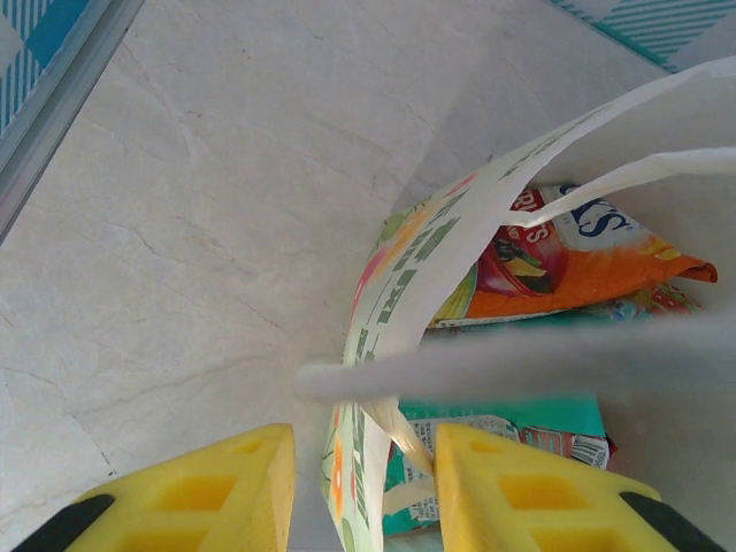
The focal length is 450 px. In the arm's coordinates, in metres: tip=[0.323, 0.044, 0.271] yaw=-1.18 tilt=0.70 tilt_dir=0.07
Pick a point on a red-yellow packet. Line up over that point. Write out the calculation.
Red-yellow packet: at (591, 255)
Spot straight below the gripper: (274, 393)
Error right in the picture ~ 0.126 m
Error up in the picture ~ 0.066 m
Picture right, in the arm's axes = (cos(yaw), sin(yaw)) = (cos(-1.18), sin(-1.18)) = (0.381, -0.925)
Picture up, in the arm's axes = (-sin(yaw), cos(yaw)) = (0.925, 0.381)
Move = error right * picture right + error up * picture up = 0.126 * (0.381, -0.925) + 0.066 * (0.925, 0.381) = (0.109, -0.091) m
Target = tip + move = (0.323, 0.044) + (0.109, -0.091) = (0.432, -0.047) m
Length of the move = sqrt(0.109**2 + (-0.091)**2) = 0.142 m
Lined up already (within 0.02 m)? 0.142 >= 0.02, so no
